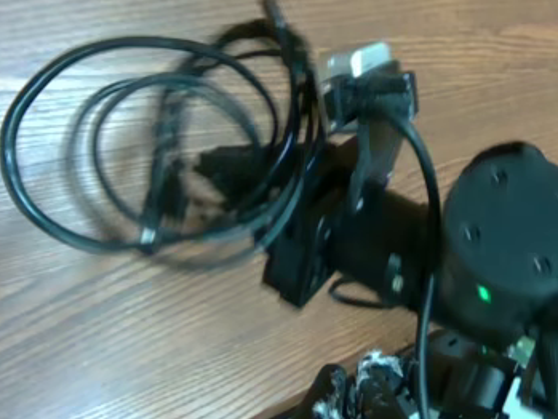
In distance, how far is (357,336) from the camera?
0.589m

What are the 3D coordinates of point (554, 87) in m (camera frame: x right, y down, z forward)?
(0.434, -0.194, 0.764)

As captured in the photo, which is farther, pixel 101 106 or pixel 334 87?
pixel 101 106

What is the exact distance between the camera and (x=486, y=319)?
0.218 m

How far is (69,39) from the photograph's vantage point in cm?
47.5

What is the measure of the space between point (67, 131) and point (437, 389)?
0.410 meters

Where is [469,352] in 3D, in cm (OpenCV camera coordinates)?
(18.7, 14.1, 48.9)

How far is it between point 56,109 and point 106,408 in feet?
0.851

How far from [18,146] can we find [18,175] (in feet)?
0.083

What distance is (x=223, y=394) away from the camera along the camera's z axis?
1.704 ft

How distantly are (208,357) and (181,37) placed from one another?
308mm

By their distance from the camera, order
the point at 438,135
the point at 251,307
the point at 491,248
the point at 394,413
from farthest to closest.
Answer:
the point at 438,135
the point at 251,307
the point at 491,248
the point at 394,413

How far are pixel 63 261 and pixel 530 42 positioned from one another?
2.273ft

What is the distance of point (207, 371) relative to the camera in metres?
0.514

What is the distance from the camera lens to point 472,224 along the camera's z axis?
0.186 metres

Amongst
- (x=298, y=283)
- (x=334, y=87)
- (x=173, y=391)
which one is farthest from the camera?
(x=173, y=391)

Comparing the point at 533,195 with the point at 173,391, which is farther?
the point at 173,391

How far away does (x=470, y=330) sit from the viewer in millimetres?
244

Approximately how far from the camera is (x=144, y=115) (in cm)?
49.9

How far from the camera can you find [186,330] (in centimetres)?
50.7

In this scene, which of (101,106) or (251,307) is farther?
(251,307)

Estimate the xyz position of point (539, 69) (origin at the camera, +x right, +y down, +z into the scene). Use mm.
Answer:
(401, -217, 750)

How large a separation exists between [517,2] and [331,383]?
0.815 m
